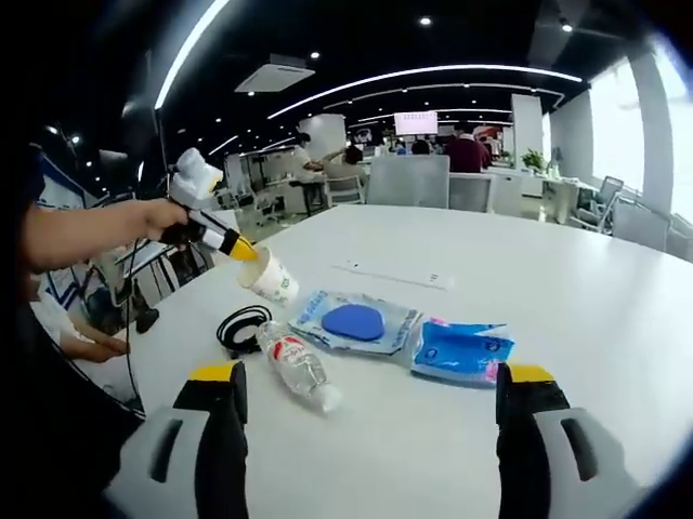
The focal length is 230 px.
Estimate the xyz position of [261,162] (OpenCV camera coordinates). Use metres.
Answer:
(-2.808, -2.752, 5.330)

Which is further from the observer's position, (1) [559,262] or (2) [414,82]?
(2) [414,82]

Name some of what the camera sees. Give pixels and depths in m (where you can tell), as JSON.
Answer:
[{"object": "blue disc", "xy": [354, 320], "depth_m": 0.395}, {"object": "clear plastic bottle", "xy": [295, 372]}, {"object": "blue tissue pack", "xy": [461, 350], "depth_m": 0.284}, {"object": "coiled black cable", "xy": [240, 327]}]

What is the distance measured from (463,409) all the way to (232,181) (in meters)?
6.50

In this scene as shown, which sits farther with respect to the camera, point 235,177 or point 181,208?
point 235,177

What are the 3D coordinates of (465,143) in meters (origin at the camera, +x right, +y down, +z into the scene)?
(1.062, -1.296, 2.050)

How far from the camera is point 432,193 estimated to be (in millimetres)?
1106

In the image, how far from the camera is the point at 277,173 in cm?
538.9

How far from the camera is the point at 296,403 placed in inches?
10.59

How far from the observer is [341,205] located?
1.29 m

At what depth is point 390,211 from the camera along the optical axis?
1067mm

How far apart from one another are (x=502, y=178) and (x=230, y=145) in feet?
20.70

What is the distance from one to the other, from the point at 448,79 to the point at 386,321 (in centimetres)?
498.8

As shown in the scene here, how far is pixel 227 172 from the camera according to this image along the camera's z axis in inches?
194.51

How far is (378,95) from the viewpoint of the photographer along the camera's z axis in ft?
13.97

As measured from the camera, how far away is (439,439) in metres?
0.20

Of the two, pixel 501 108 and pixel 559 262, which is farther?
pixel 501 108

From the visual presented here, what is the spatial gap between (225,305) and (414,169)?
1.07 meters
